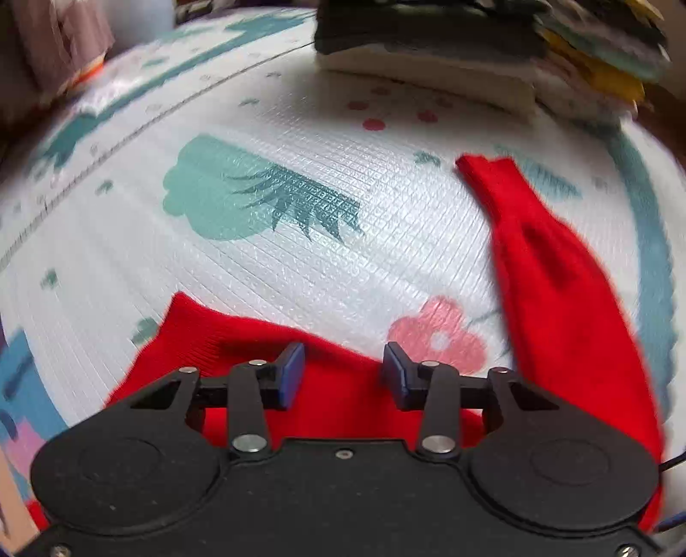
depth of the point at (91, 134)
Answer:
12.7 inches
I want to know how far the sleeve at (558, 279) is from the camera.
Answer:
7.5 inches
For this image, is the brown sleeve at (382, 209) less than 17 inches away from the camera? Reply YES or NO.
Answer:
brown sleeve not visible
